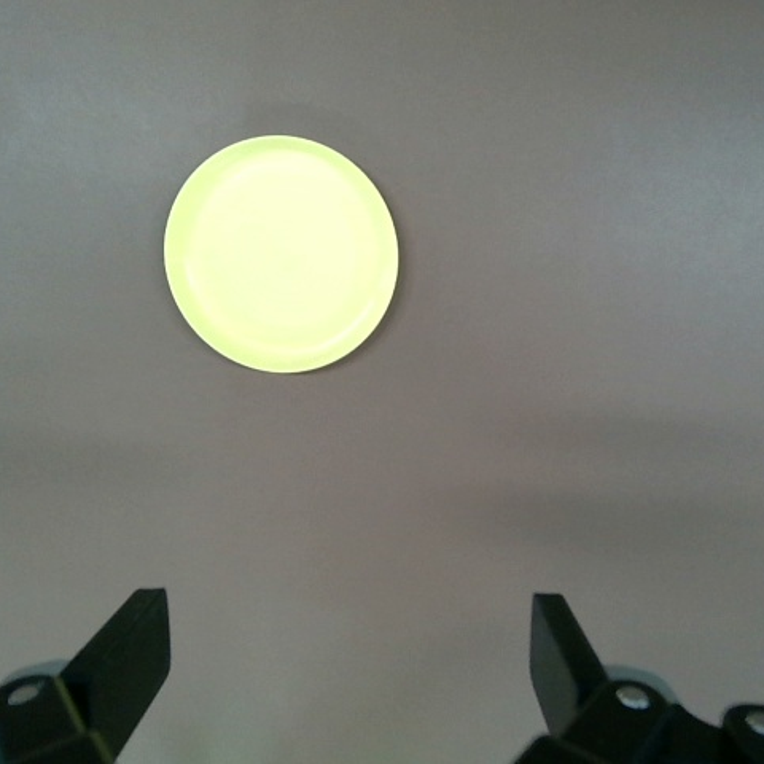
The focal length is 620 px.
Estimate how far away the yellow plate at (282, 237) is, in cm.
49.1
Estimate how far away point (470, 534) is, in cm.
56.1
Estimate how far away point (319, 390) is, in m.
0.530
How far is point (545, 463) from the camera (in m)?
0.549
